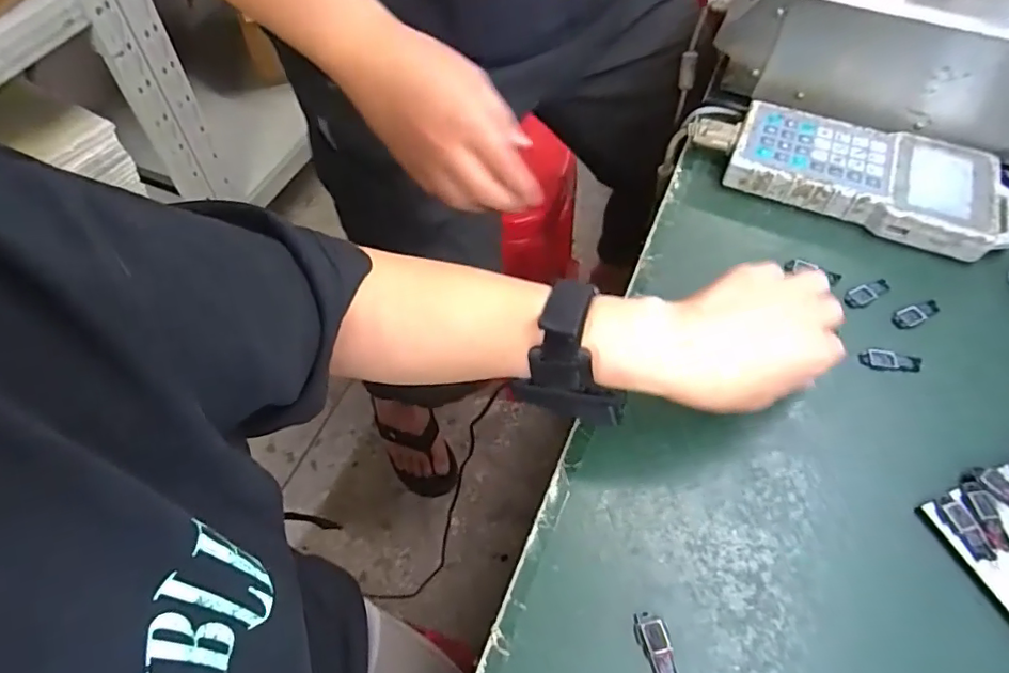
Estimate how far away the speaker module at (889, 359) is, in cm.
42.8
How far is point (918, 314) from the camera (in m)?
0.45
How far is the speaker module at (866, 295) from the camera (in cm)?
45.9
